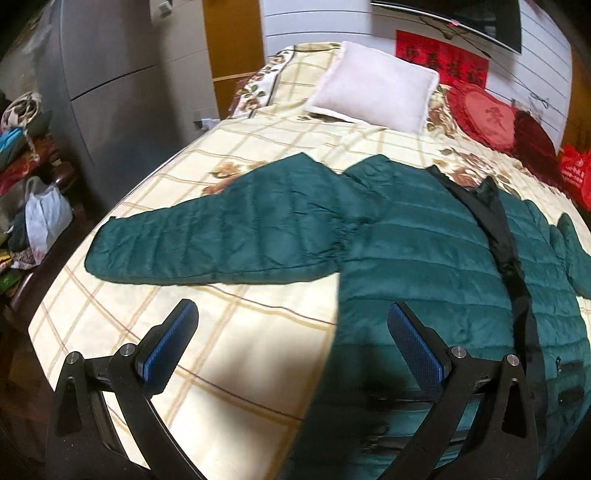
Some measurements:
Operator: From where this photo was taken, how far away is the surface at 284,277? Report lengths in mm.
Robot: Roughly 235 mm.
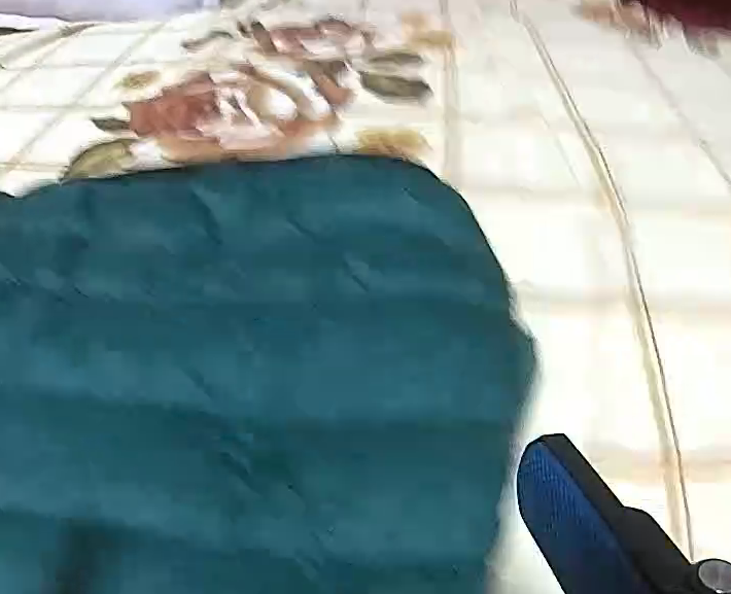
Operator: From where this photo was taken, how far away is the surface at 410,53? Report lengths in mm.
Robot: Roughly 541 mm.
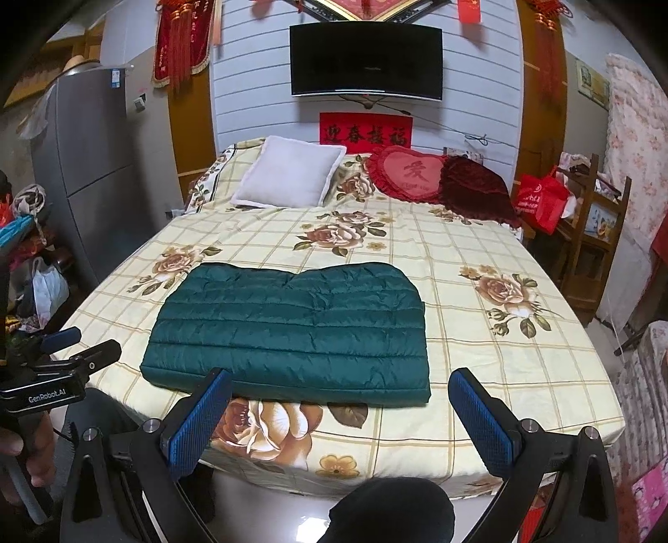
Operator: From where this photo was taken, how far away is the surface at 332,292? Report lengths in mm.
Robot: Roughly 434 mm.
